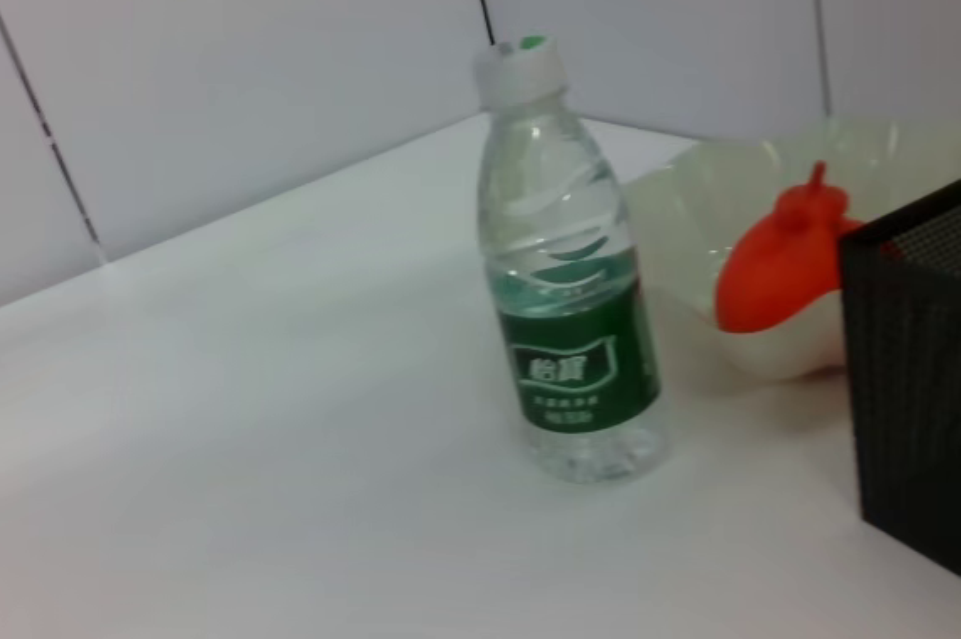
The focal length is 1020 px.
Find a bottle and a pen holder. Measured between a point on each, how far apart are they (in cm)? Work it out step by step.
Bottle: at (554, 236), depth ≈ 37.7 cm
Pen holder: at (902, 332), depth ≈ 30.9 cm
Offset in the image plane ≈ 10.1 cm
Depth offset = 37.7 - 30.9 = 6.8 cm
Total distance = √(offset in the image plane² + depth offset²) = √(10.1² + 6.8²) = 12.2 cm
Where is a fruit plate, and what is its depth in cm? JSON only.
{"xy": [694, 205], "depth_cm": 56.6}
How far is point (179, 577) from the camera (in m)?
0.443
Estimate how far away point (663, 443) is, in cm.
42.7
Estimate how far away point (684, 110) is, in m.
0.766
